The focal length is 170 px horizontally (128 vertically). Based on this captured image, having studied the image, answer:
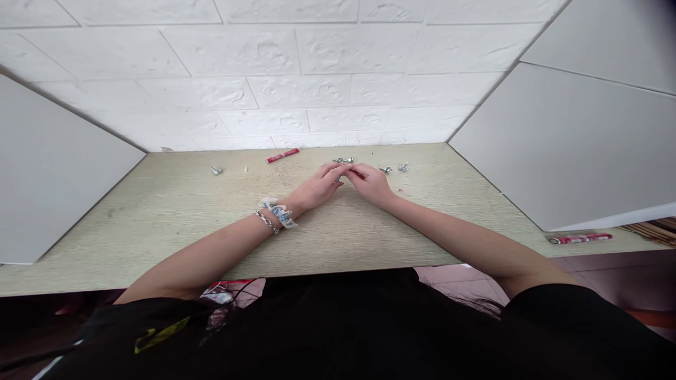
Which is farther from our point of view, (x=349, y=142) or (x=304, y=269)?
(x=349, y=142)

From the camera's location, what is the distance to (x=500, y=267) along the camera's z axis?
21.7 cm

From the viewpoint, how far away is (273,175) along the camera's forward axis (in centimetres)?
40.2

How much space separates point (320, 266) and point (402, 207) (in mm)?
181

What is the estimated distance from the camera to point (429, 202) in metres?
0.352

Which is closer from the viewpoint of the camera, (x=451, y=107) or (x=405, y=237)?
(x=405, y=237)

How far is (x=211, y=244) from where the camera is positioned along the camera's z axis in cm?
22.8

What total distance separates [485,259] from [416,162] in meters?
0.309

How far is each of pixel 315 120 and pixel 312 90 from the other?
81 mm

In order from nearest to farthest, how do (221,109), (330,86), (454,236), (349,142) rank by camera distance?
(454,236), (330,86), (221,109), (349,142)

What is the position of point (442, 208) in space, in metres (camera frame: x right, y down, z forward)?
(0.224, 0.047, 0.341)

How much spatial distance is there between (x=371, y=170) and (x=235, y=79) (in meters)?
0.341

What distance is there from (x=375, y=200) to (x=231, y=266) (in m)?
0.260

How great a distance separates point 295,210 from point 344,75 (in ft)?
1.144

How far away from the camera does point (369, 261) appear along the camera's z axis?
0.264 metres

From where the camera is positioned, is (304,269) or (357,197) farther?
(357,197)

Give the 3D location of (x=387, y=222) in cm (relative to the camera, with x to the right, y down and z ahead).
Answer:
(10.3, 7.7, 31.2)

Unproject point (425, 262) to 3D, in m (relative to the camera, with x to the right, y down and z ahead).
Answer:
(0.147, 0.148, 0.263)

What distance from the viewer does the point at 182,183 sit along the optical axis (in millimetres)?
392

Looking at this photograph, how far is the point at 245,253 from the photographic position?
25.6 centimetres

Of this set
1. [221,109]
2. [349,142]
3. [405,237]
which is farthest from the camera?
[349,142]

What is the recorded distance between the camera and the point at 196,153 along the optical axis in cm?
47.5

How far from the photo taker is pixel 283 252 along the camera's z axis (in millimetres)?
275
